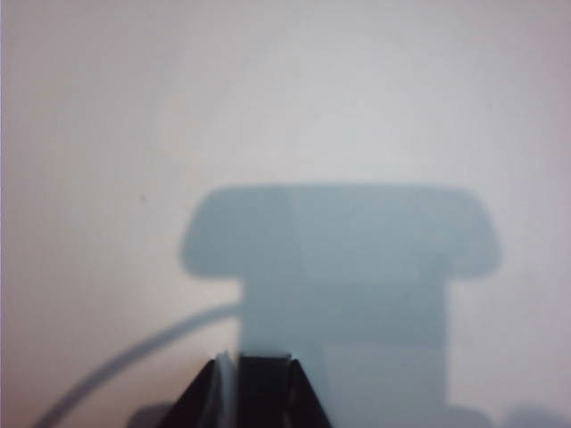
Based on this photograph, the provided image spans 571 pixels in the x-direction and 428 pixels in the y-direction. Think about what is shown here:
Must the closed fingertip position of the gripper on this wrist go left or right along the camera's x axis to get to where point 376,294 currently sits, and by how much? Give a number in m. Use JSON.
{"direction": "right", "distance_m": 0.030}

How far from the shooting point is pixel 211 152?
0.356ft

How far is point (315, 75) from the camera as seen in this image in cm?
11.0

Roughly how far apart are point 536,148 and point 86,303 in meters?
0.123

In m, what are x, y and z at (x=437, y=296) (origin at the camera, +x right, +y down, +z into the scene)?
(0.037, 0.021, 0.102)

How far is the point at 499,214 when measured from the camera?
0.104m

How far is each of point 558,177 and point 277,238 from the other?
7.4 cm

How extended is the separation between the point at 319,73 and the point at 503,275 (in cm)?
7.1

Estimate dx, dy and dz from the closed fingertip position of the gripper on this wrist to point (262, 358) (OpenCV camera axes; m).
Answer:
(0.002, -0.001, 0.004)

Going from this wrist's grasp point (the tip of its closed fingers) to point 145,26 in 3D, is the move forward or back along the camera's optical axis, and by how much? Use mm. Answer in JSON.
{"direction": "forward", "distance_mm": 18}

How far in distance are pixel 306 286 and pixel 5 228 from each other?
0.081 metres

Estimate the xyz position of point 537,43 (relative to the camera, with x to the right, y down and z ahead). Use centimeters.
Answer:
(6.6, -4.5, 10.9)

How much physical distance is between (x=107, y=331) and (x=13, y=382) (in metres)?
0.027

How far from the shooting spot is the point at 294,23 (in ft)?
0.368

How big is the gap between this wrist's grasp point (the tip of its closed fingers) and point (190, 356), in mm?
17

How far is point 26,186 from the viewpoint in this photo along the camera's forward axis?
0.109m

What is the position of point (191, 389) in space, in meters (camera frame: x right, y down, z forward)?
(-0.020, 0.036, 0.084)

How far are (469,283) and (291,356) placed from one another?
0.048 meters

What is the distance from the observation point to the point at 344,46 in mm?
111

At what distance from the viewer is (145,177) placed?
108mm

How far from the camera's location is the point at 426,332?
10.1 cm

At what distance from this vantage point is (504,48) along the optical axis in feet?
0.358
